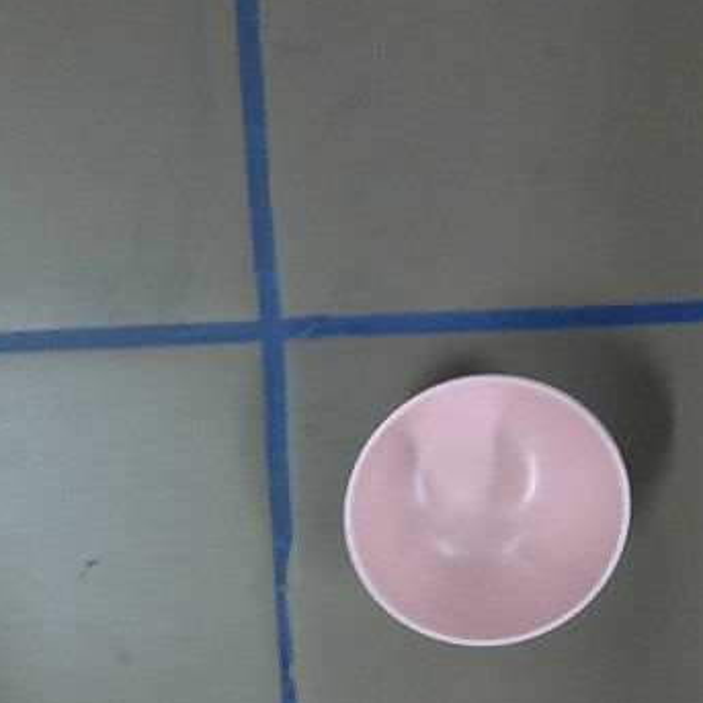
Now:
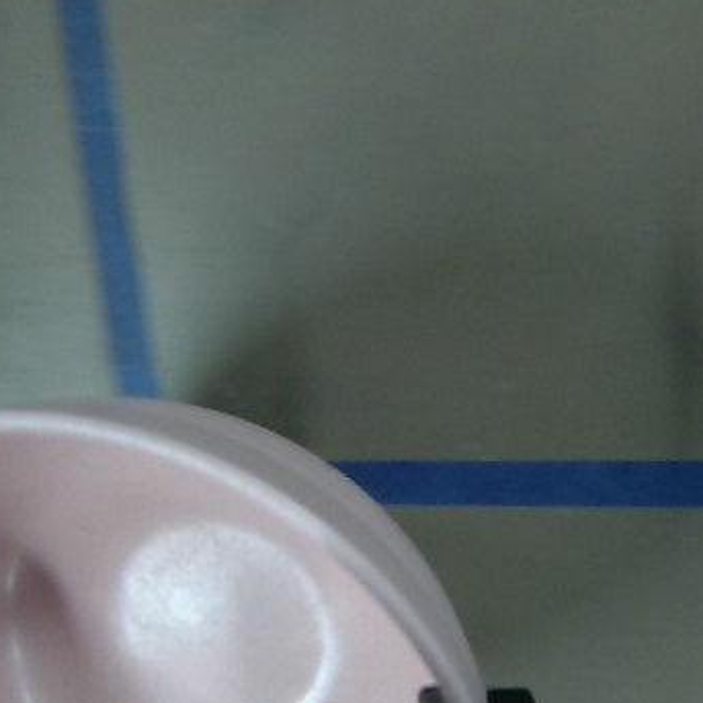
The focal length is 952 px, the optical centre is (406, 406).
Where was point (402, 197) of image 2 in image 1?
[394, 193]
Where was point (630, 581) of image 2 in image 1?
[499, 371]
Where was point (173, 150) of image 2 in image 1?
[284, 170]
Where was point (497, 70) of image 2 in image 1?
[437, 137]
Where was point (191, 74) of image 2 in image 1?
[294, 135]
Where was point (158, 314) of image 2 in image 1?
[273, 250]
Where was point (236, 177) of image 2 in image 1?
[315, 183]
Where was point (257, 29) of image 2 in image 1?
[326, 116]
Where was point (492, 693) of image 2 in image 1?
on the gripper
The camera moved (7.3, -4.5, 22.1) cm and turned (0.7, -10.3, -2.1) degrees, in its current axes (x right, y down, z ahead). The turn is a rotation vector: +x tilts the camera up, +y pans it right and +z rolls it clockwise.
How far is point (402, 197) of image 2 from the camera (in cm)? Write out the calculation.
Same point in image 1: (394, 193)
Lens distortion: small
Corrected for the turn = (394, 193) rotated by (-0.7, 10.3, 2.1) degrees = (574, 205)
Parallax in x = 574 − 402 = 172 px
Pixels from centre = 574 − 406 = 168 px
Depth = (focal length × move right − pixels from centre × move ahead) ÷ parallax = (952 × 7.3 − 168 × 22.1) ÷ 172 = (6949.6 − 3712.8) ÷ 172 = 3236.8 ÷ 172 = 18.8 cm
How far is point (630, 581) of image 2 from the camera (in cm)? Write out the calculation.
Same point in image 1: (499, 371)
Lens distortion: small
Corrected for the turn = (499, 371) rotated by (-0.7, 10.3, 2.1) degrees = (678, 388)
Parallax in y = 388 − 581 = -193 px
Pixels from centre = 388 − 406 = -18 px
Depth = (focal length × move down − pixels from centre × move ahead) ÷ parallax = (952 × (-4.5) − (-18) × 22.1) ÷ (-193) = (-4284 − (-397.8)) ÷ (-193) = -3886.2 ÷ (-193) = 20.1 cm
